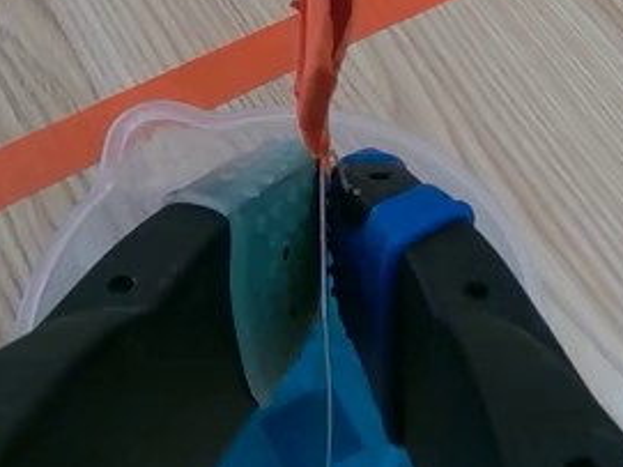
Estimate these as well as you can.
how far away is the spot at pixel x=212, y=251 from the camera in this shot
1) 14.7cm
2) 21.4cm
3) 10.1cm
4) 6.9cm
3

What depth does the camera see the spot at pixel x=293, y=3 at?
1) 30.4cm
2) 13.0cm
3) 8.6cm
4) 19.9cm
1

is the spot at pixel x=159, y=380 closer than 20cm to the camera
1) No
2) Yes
2

